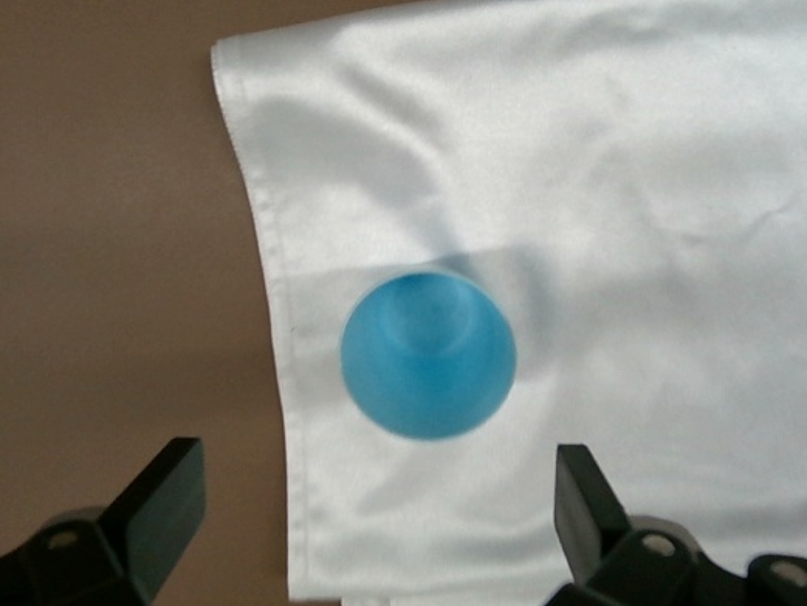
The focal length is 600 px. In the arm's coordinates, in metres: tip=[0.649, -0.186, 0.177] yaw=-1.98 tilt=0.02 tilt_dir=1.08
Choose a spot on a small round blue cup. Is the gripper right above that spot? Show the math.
Small round blue cup: at (429, 354)
Where the gripper would land: (408, 328)
Error right in the image ≈ 0.012 m
Error up in the image ≈ -0.015 m
Image right, in the arm's axes = (cos(yaw), sin(yaw)) = (cos(-1.98), sin(-1.98)) = (-0.398, -0.917)
Image up, in the arm's axes = (-sin(yaw), cos(yaw)) = (0.917, -0.398)
Move = error right × image right + error up × image up = 0.012 × (-0.398, -0.917) + (-0.015) × (0.917, -0.398) = (-0.019, -0.005) m
Target = tip + move = (0.649, -0.186) + (-0.019, -0.005) = (0.630, -0.191) m
Length of the move = √((-0.019)² + (-0.005)²) = 0.01965 m
Lined up (within 0.02 m)? 0.01965 < 0.02, so yes
